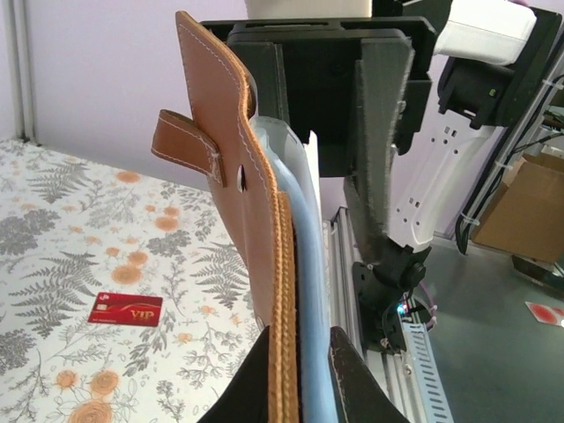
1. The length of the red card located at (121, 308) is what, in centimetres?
I'd put the red card located at (121, 308) at 8.3 cm.
